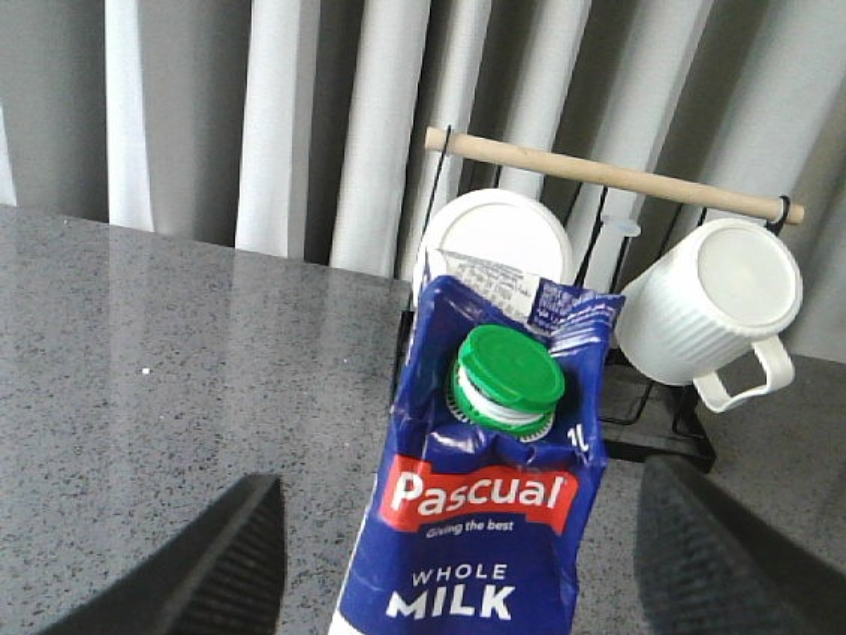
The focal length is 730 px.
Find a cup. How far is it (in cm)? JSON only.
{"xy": [716, 300], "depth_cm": 41.6}
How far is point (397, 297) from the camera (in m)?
0.63
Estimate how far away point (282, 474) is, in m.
0.42
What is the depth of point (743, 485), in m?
0.51
